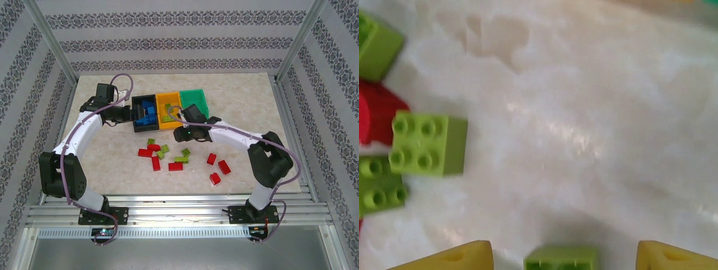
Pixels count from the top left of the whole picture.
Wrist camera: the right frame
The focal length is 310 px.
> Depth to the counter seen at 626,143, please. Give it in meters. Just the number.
0.152
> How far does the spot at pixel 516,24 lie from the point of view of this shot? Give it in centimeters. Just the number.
17.3
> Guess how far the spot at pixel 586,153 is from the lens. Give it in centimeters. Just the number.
15.8
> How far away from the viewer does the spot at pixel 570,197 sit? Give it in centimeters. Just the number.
15.9
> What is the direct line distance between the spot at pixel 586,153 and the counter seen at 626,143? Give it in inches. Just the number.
0.8
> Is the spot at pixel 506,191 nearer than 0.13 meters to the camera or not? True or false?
False
